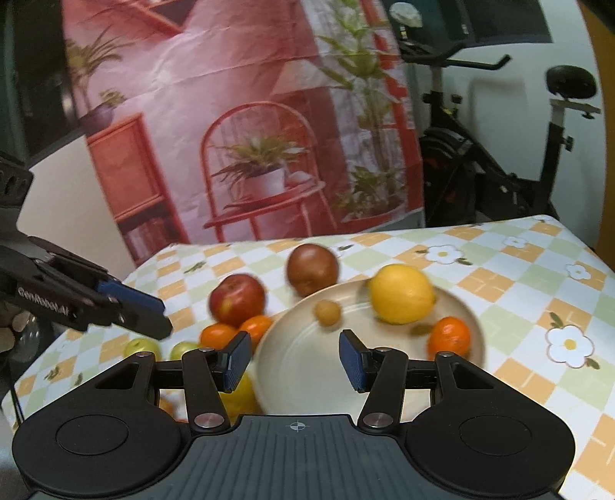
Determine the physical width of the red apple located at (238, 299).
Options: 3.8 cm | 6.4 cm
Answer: 6.4 cm
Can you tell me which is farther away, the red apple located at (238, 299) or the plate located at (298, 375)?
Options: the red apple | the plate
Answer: the red apple
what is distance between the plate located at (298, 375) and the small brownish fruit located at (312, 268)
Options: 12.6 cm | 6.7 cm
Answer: 12.6 cm
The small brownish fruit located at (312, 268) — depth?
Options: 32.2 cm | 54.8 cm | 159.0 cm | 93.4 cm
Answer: 32.2 cm
